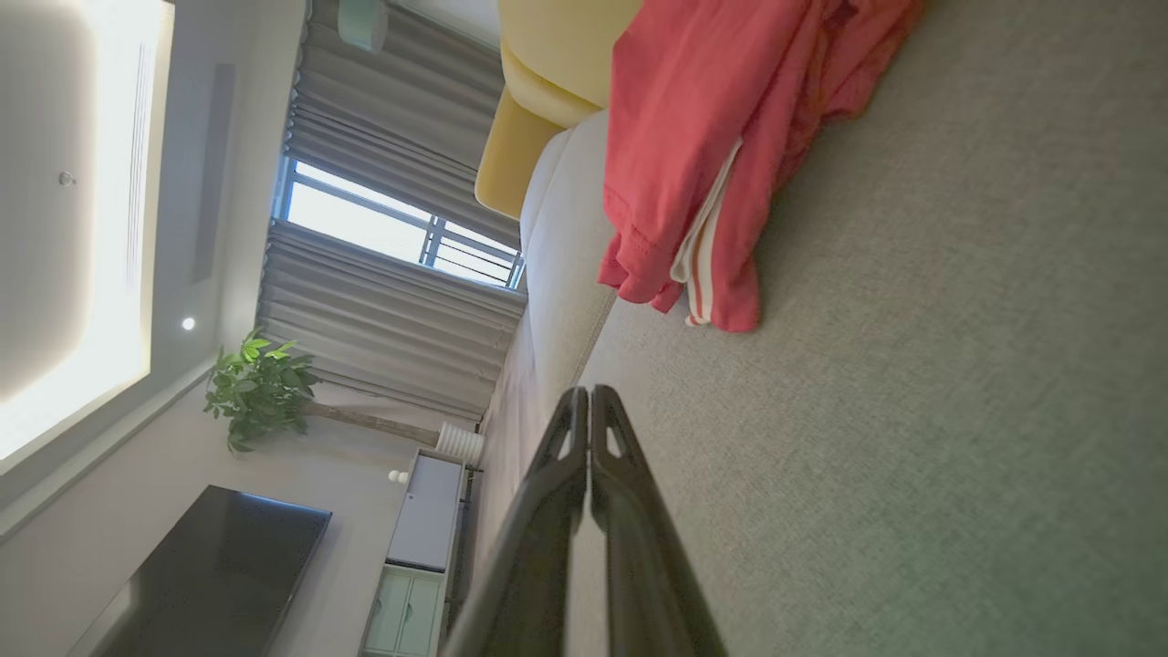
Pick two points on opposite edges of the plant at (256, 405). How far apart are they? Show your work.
Actual size: about 78.3 cm
Opposite edges: (244, 452), (274, 343)
Apparent size = sqrt((274 - 244)^2 + (452 - 343)^2) = 113 px
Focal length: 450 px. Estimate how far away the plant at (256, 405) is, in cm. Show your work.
Depth = focal length * actual size / apparent size = 450 * 78.3 / 113 = 311.8 cm
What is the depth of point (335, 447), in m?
3.339
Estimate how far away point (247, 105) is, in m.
2.960
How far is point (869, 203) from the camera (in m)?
0.172
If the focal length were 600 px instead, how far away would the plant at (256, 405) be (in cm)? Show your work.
Depth = focal length * actual size / apparent size = 600 * 78.3 / 113 = 415.8 cm
